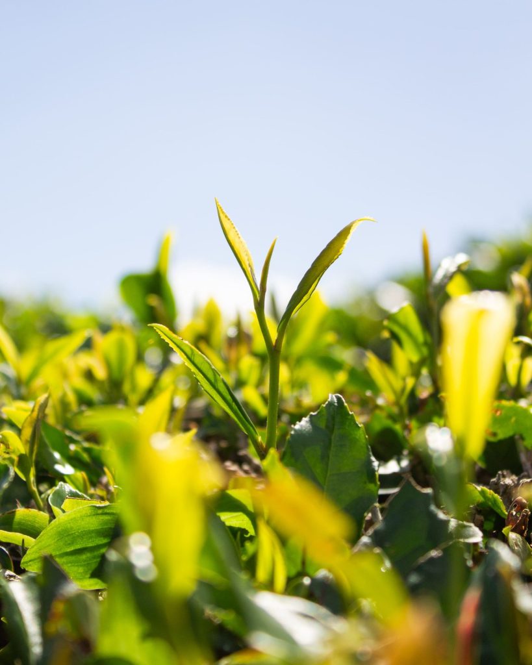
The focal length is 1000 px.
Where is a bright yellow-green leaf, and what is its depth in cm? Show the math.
Position in the image: (173, 506)
Edge pixels: (167, 434), (178, 597)
Apparent size = √((178 - 167)² + (597 - 434)²) = 163 px
Actual size ≈ 3.3 cm
Depth = focal length · actual size / apparent size = 1000 · 3.3 / 163 = 20.2 cm
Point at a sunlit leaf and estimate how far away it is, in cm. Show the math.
Position in the image: (212, 382)
Edge pixels: (158, 324), (263, 449)
Apparent size = √((263 - 158)² + (449 - 324)²) = 163 px
Actual size ≈ 4.7 cm
Depth = focal length · actual size / apparent size = 1000 · 4.7 / 163 = 28.8 cm
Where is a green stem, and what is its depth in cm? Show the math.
Position in the image: (273, 399)
Edge pixels: (270, 449), (274, 347)
Apparent size = √((274 - 270)² + (449 - 347)²) = 102 px
Actual size ≈ 2.9 cm
Depth = focal length · actual size / apparent size = 1000 · 2.9 / 102 = 28.4 cm
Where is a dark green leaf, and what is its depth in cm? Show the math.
Position in the image: (336, 458)
Edge pixels: (312, 414), (361, 530)
Apparent size = √((361 - 312)² + (530 - 414)²) = 126 px
Actual size ≈ 3.5 cm
Depth = focal length · actual size / apparent size = 1000 · 3.5 / 126 = 27.8 cm
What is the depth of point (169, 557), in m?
0.20
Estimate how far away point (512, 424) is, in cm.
33.1
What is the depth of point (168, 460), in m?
0.20
